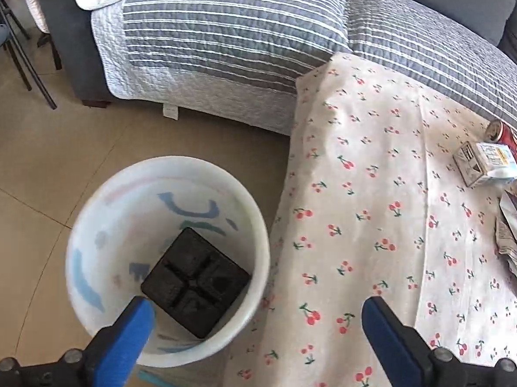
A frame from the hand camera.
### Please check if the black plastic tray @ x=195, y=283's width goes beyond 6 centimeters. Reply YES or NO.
YES

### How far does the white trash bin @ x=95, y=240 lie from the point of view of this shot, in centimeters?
around 22.0 centimeters

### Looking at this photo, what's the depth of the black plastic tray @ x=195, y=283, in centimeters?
around 30.6 centimeters

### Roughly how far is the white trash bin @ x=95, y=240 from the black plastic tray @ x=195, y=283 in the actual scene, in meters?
around 0.129 meters

